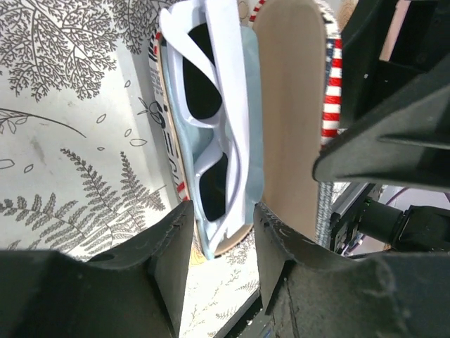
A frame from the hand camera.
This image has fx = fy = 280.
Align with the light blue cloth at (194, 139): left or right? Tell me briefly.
To reach the light blue cloth at (194, 139), the hand has to go left.
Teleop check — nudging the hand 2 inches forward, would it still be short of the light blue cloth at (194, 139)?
no
